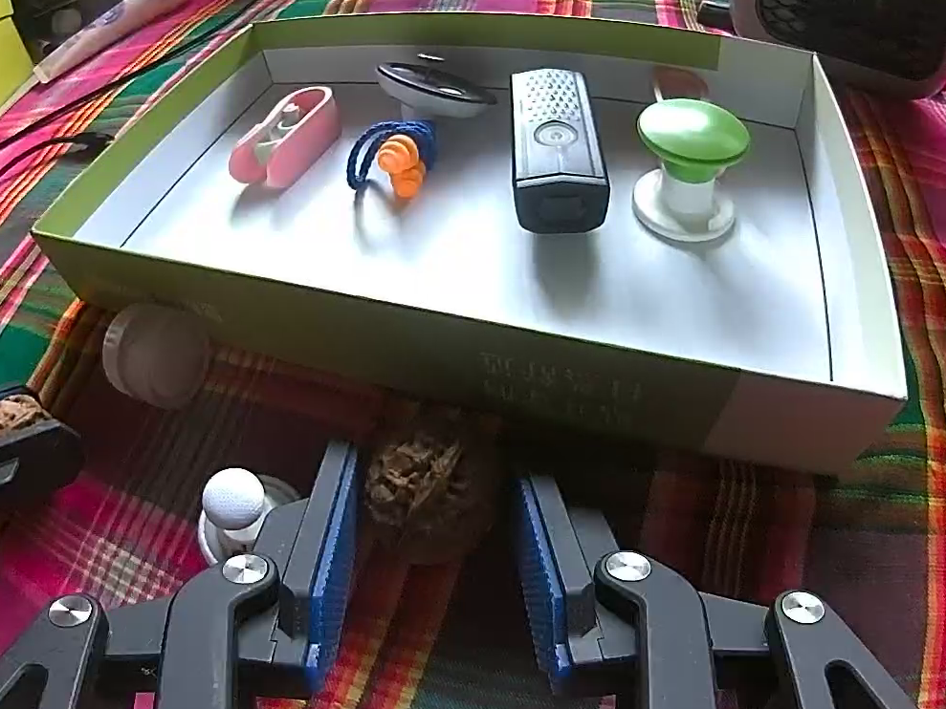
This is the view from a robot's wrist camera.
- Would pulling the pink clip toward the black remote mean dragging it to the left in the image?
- No
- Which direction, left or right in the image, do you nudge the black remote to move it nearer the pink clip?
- Left
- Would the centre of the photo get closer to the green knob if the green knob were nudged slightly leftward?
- Yes
